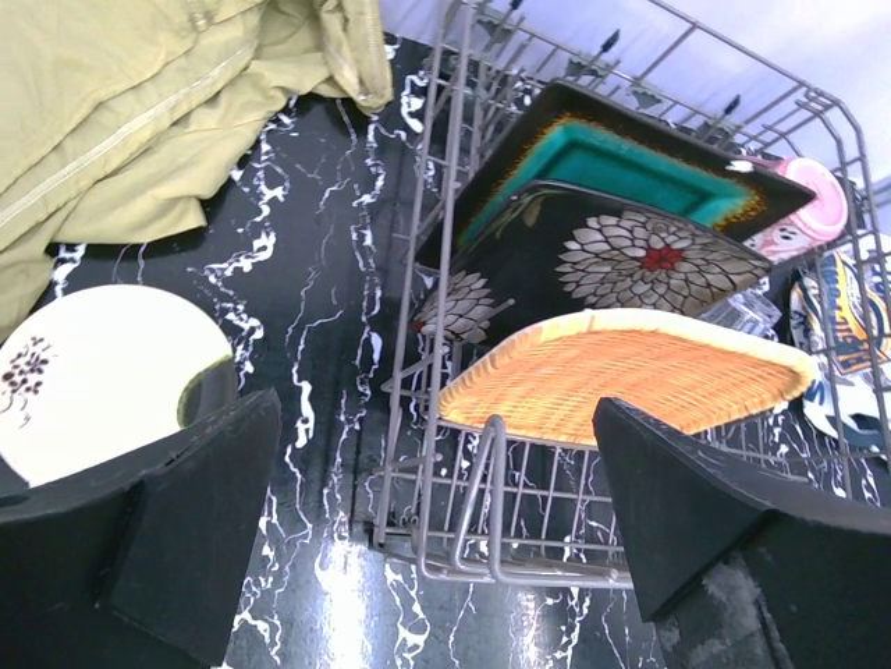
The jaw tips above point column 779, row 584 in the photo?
Yes.
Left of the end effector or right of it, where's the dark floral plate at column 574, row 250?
Right.
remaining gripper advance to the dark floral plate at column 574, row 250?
20cm.
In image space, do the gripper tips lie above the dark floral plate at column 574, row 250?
No.
